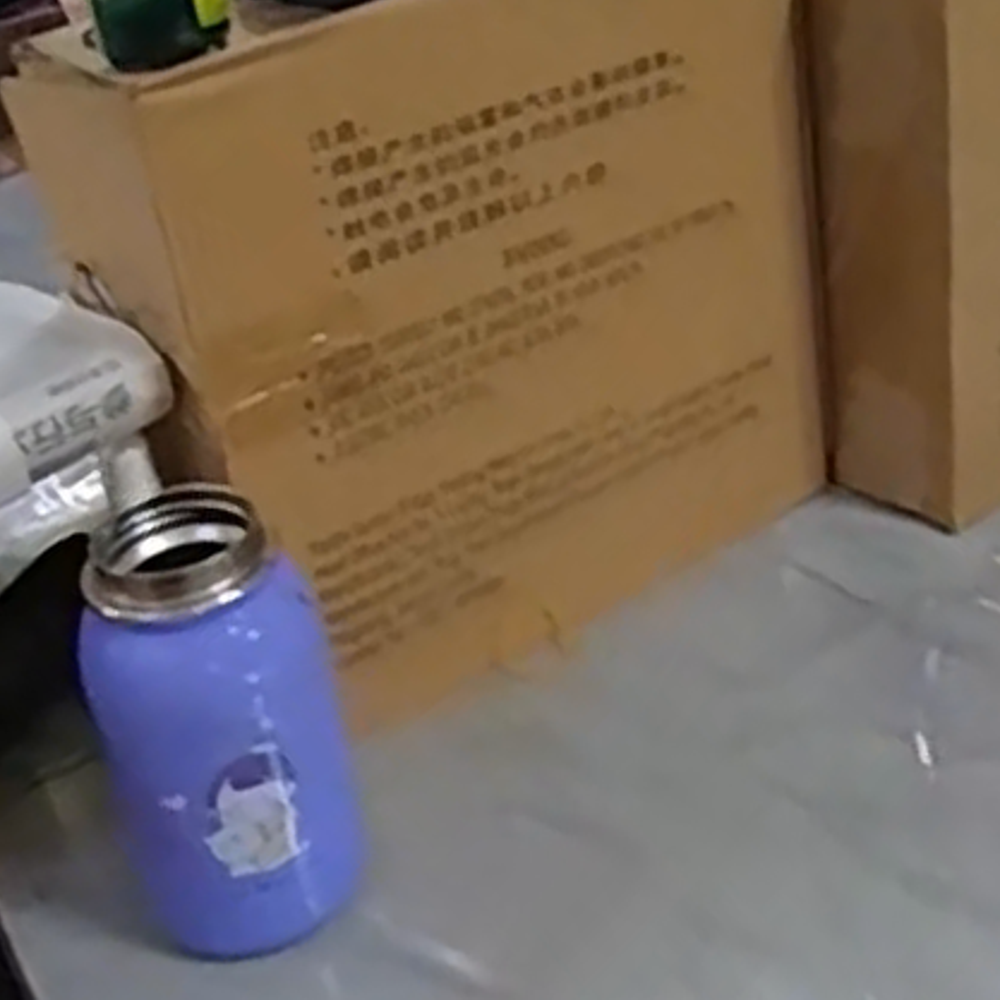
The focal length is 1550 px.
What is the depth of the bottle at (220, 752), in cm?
49.5
